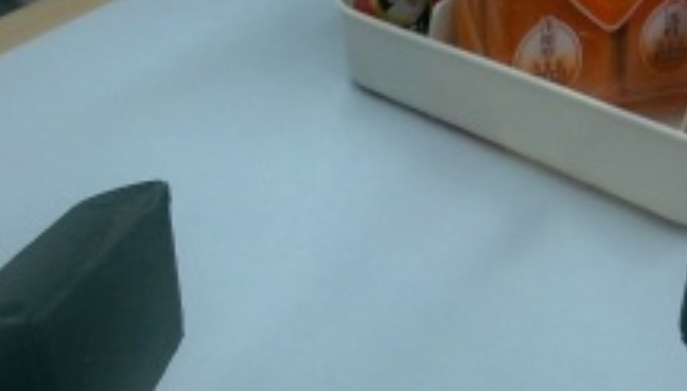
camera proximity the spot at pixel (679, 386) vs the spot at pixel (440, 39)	the spot at pixel (679, 386)
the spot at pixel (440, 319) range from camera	27cm
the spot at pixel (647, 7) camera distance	33cm
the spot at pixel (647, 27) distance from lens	33cm
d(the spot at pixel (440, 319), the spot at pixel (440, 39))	14cm
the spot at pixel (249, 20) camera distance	45cm
